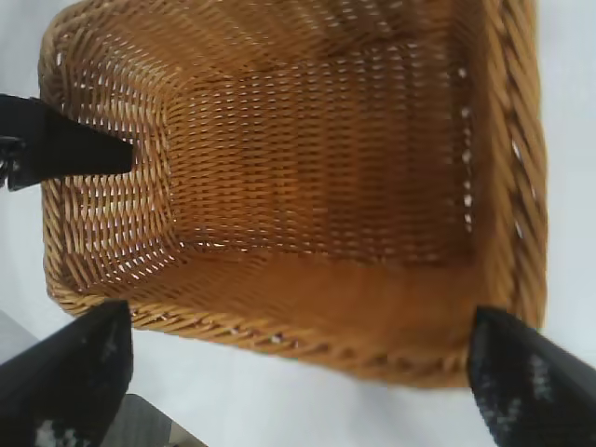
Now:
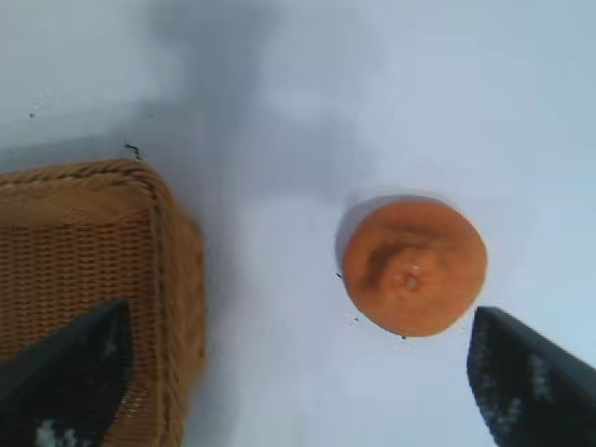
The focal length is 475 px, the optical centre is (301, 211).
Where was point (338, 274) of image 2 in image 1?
out of view
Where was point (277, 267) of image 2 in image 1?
out of view
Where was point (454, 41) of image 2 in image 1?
out of view
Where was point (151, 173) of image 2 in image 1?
out of view
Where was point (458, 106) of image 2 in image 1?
out of view
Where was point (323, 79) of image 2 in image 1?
out of view
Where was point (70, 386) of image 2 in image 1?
on the gripper
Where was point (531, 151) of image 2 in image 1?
out of view
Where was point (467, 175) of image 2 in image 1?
out of view
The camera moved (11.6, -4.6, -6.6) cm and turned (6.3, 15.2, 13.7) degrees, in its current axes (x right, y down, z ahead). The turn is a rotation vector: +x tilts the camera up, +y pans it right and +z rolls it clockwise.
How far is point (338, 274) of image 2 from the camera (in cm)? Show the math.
Match in image 1: out of view, so can't triangulate
Depth by eye ≈ 32.4 cm
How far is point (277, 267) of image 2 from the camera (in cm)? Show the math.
Match in image 1: out of view, so can't triangulate
Depth by eye ≈ 33.9 cm
